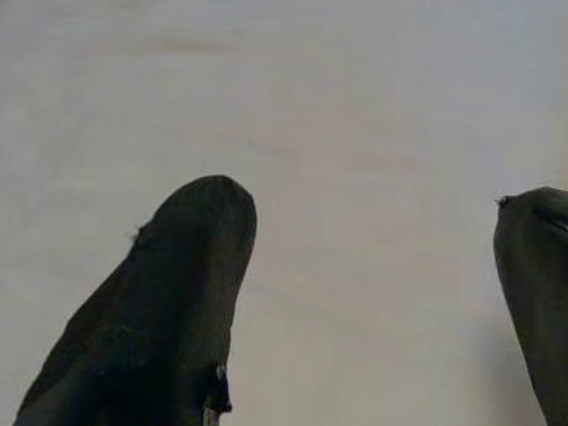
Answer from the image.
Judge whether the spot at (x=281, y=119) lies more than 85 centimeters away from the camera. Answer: No.
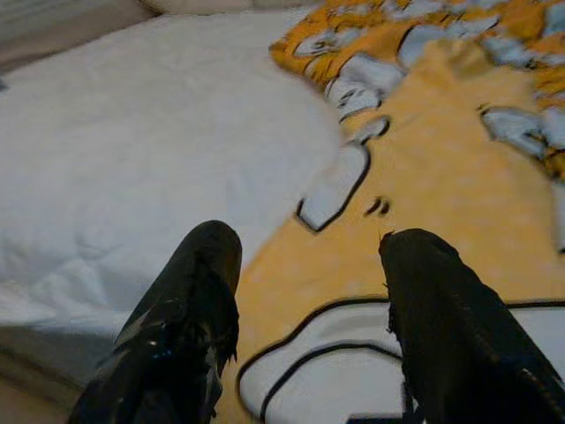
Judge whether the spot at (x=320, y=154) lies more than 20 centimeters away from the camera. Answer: Yes.
